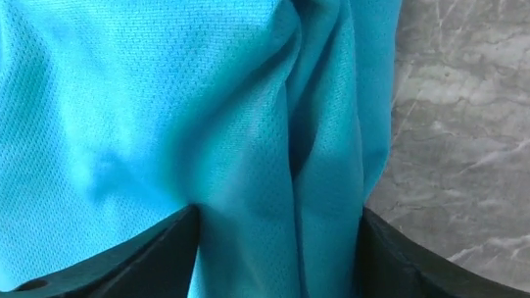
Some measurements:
How far must I translate sideways so my jaws align with the cloth at <156, 74>?
Answer: left: 1.3 inches
